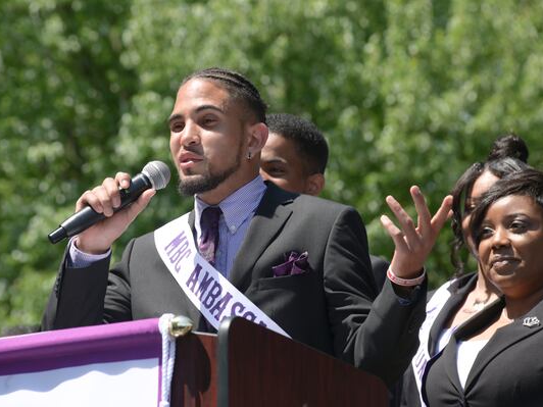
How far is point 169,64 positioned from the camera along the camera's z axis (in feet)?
95.7

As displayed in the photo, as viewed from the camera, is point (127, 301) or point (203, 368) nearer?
point (203, 368)

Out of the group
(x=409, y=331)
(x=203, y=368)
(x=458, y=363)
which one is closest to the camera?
(x=203, y=368)

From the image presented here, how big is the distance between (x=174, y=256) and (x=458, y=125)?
18680 millimetres

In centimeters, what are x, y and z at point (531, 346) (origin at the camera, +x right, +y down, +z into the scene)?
(91, 50, 873)

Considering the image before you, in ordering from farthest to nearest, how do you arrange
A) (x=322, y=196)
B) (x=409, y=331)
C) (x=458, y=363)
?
(x=322, y=196)
(x=458, y=363)
(x=409, y=331)

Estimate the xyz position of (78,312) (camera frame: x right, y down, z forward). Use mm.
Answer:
(-617, 348, 7928)

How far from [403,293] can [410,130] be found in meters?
20.2

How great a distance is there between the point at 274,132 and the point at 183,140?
451 centimetres

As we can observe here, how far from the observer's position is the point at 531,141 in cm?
2827

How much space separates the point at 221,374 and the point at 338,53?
24292 mm

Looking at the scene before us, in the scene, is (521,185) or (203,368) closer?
(203,368)

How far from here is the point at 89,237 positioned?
7.80 meters

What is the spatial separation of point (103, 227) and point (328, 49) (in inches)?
875

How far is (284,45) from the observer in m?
29.1

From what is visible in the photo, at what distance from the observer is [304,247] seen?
823 centimetres

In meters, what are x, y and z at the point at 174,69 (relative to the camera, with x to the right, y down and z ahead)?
(-1.14, -1.56, 29.01)

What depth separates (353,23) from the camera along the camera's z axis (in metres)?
30.8

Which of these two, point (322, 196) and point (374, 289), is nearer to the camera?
point (374, 289)

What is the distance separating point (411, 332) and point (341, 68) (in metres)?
22.1

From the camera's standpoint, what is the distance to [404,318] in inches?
288

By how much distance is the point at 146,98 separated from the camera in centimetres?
2878

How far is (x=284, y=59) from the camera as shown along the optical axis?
29.5 metres
